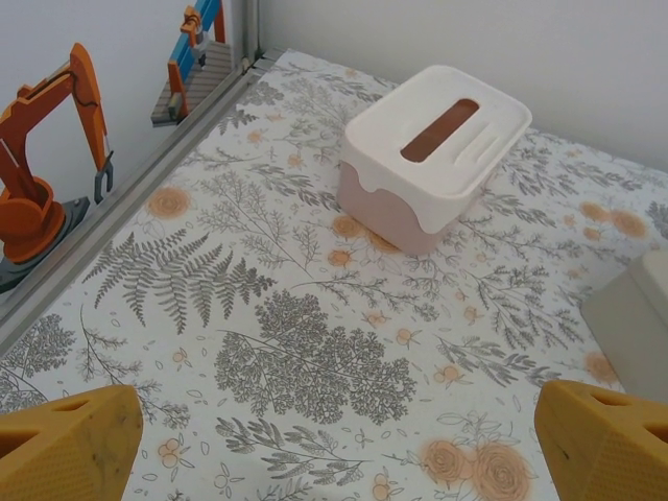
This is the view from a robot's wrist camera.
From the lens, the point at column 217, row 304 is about 347 mm away.
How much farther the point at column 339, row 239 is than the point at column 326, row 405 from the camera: 95 mm.
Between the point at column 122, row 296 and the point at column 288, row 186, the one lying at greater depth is the point at column 288, row 186.
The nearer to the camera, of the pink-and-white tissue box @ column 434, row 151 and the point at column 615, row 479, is the point at column 615, row 479.
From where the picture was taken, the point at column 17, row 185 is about 346 mm away.
